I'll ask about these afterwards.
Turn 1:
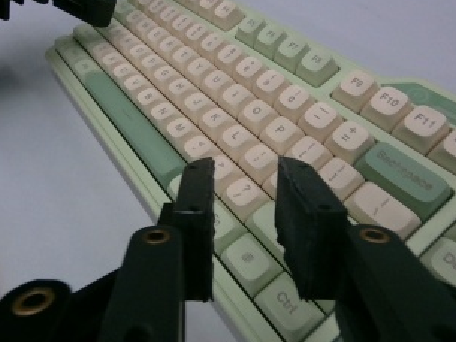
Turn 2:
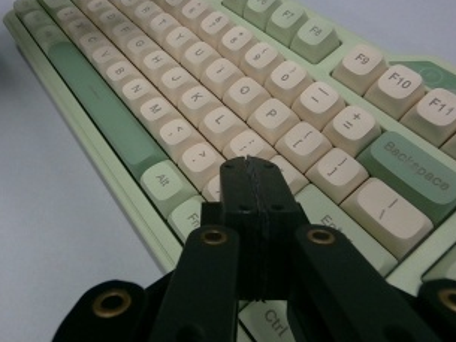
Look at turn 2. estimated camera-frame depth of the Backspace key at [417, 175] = 12 centimetres
